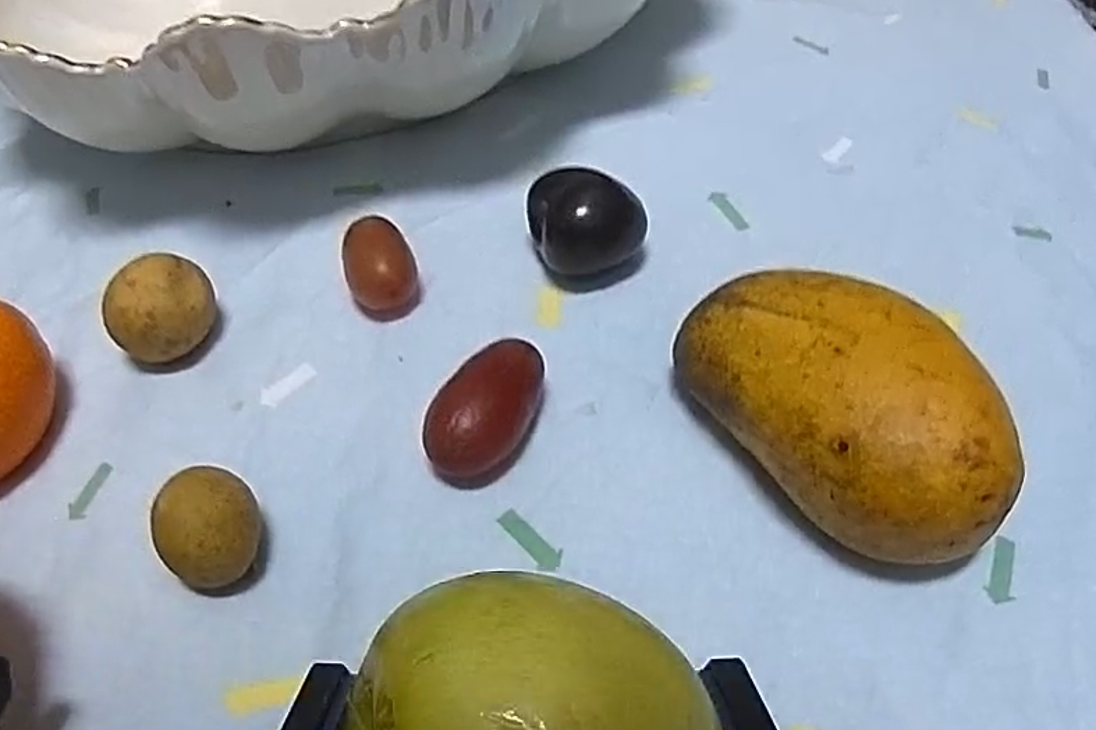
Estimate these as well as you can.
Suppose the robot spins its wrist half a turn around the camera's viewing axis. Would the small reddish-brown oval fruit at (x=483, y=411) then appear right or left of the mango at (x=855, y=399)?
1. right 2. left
1.
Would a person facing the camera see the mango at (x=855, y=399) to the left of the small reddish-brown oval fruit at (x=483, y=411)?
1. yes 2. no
1.
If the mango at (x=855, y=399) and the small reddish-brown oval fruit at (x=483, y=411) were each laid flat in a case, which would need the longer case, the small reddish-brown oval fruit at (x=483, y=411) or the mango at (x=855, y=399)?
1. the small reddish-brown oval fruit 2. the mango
2.
